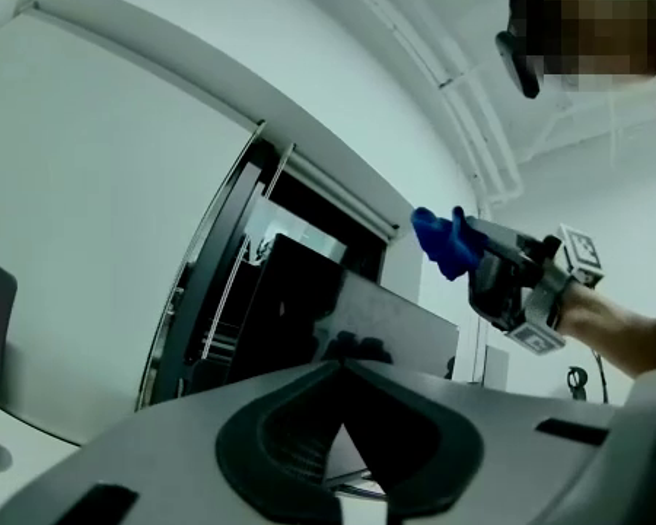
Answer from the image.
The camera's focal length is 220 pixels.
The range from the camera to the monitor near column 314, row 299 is 11.8 in.
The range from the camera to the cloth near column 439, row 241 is 9.8 in.
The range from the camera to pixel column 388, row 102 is 41.0 in.
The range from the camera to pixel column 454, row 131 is 59.5 in.
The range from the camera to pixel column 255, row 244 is 29.7 in.
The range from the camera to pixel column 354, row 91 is 33.6 in.
